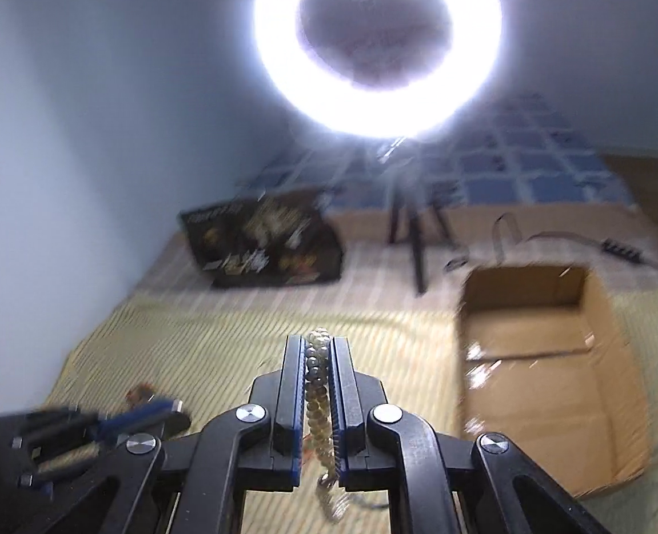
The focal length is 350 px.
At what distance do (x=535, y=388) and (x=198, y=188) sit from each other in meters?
0.829

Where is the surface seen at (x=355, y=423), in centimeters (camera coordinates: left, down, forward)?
(-0.7, 3.8, 8.0)

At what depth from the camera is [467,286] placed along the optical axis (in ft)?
1.248

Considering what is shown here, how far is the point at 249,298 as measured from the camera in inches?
21.40

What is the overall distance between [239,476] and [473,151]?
93.9 cm

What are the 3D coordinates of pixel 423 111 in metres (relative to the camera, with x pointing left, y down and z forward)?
(-0.113, -0.180, 0.371)

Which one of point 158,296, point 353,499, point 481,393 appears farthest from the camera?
point 158,296

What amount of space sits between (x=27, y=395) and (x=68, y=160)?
0.428 metres

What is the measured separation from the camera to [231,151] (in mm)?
954

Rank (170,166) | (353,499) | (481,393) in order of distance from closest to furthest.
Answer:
(353,499) → (481,393) → (170,166)

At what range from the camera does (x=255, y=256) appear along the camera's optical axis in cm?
53.2

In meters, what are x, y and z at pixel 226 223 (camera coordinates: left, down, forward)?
(0.154, -0.066, 0.514)

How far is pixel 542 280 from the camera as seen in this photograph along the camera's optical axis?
369mm

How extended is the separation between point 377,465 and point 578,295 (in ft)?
1.370

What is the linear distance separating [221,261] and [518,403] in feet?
1.530

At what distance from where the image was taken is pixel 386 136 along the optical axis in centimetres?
41.0

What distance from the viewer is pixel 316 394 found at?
12.1 centimetres

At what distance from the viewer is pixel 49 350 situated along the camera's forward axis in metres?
0.460

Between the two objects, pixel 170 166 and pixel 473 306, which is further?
pixel 170 166

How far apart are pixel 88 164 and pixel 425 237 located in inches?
24.87

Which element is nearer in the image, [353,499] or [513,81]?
[353,499]

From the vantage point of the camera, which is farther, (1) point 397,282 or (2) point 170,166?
(2) point 170,166

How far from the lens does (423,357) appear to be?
0.385 metres
